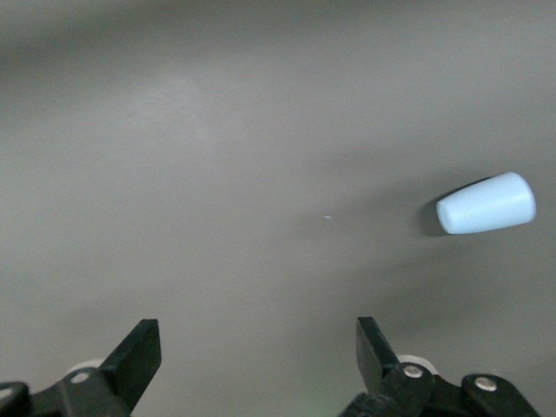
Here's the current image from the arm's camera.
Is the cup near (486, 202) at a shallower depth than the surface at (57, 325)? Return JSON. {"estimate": true}
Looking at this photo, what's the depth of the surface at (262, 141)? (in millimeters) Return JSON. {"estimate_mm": 504}
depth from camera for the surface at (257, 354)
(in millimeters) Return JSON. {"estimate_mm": 606}
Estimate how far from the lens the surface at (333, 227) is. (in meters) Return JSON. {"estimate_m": 0.54}
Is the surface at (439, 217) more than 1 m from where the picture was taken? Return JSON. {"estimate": false}
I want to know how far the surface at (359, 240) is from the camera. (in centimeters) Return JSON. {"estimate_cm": 55}
